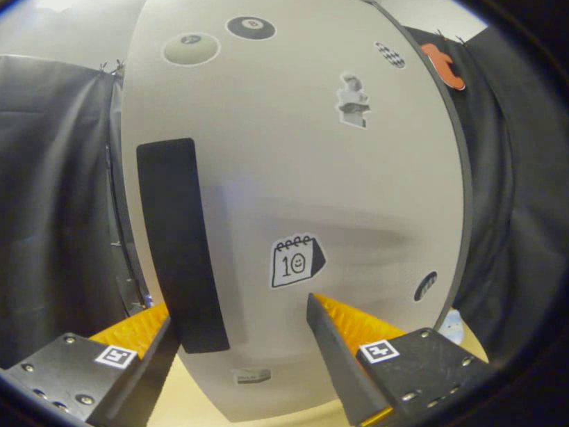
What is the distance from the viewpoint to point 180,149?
0.322 ft

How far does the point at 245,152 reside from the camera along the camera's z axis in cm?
13.1

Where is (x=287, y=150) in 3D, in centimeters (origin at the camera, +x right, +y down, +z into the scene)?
(0.3, -4.5, 13.9)

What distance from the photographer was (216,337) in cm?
11.3

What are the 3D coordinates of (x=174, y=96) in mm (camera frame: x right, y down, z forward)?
(-66, -86, 113)

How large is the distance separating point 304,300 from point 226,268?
6.3 cm

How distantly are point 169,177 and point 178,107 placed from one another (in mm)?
59

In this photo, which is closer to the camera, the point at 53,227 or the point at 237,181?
the point at 237,181

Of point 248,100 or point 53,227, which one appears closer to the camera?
point 248,100

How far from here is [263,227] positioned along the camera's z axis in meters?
0.138

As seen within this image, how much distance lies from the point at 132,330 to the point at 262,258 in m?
0.092

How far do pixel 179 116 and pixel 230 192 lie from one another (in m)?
0.064

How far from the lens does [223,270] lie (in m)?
0.132

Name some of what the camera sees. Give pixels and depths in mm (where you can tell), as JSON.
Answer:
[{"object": "cloth", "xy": [522, 195]}, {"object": "pale tabletop", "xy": [188, 418]}, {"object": "calendar sticker", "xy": [296, 261]}, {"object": "white cabinet door", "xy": [299, 160]}, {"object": "tall black handle", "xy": [178, 244], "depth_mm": 102}]

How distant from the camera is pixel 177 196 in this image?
10.0cm

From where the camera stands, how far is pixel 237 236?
13.3cm

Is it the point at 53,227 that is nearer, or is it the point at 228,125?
the point at 228,125

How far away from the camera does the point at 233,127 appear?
12.7cm
